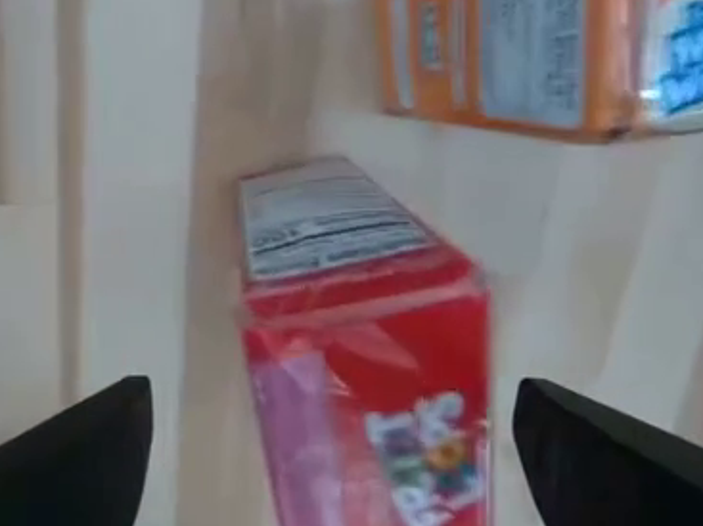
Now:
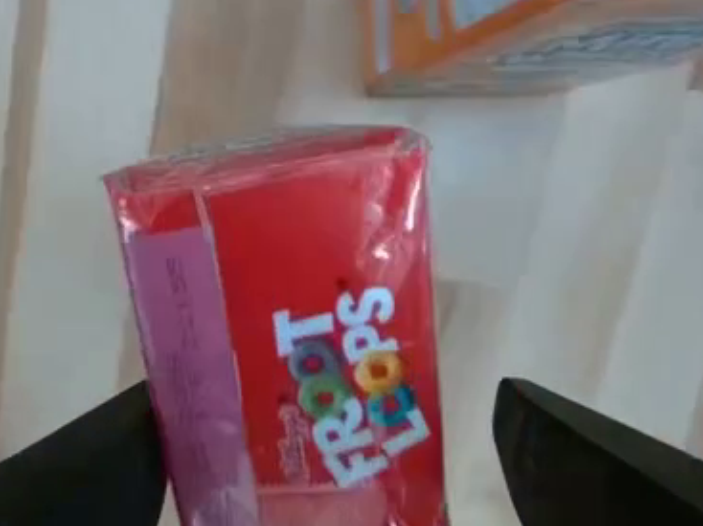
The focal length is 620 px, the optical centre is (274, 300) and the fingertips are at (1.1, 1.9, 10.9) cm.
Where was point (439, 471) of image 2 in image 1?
[489, 516]
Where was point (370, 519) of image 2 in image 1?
out of view
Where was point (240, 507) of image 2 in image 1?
out of view
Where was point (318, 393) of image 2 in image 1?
[399, 470]
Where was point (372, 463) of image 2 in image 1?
[439, 517]
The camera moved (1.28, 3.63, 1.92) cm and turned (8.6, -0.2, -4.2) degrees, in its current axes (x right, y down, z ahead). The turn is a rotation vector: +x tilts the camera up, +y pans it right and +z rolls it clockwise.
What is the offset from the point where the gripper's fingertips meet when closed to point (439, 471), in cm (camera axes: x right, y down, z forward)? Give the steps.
Match in image 1: (489, 516)
Lens distortion: small
Without the rotation = (489, 516) rotated by (-8.6, 0.2, 4.2) degrees = (485, 644)
Parallax in y = 644 - 471 = 173 px
Pixels from centre = 644 - 300 = 344 px
Depth = (focal length * move down - pixels from centre * move ahead) / parallax = (620 * 3.63 - 344 * 1.92) / 173 = (2250.6 - 660.48) / 173 = 1590.12 / 173 = 9.2 cm
Right of the camera = (x - centre x) * depth / focal length = (439 - 274) * 9.2 / 620 = 2.4 cm
Down from the camera = (y - centre y) * depth / focal length = (471 - 300) * 9.2 / 620 = 2.5 cm
Offset = (right, down, depth) - fingertips = (2.4, 2.5, 9.2) - (1.1, 1.9, 10.9) = (1.3, 0.6, -1.7) cm
Between the fingers? yes
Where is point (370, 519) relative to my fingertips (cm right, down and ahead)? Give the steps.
Match in image 1: out of view, so can't triangulate
Depth by eye ~ 9.1 cm
Right of the camera = (x - centre x) * depth / focal length = (370 - 274) * 9.1 / 620 = 1.4 cm
Down from the camera = (y - centre y) * depth / focal length = (519 - 300) * 9.1 / 620 = 3.2 cm
Offset = (right, down, depth) - fingertips = (1.4, 3.2, 9.1) - (1.1, 1.9, 10.9) = (0.3, 1.3, -1.8) cm
Between the fingers? yes
